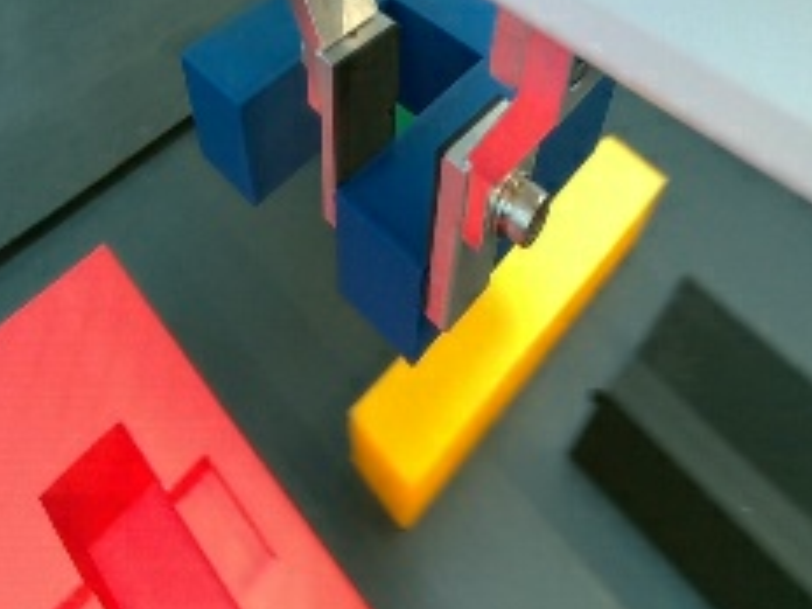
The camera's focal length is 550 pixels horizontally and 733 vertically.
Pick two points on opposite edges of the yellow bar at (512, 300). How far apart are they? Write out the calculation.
True size: about 20.3 cm
Edge pixels: (369, 483), (631, 150)
Size in pixels = sqrt((631 - 369)^2 + (483 - 150)^2) = 424 px
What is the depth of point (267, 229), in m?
0.32
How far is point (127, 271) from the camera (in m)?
0.31
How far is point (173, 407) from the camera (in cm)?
21.2
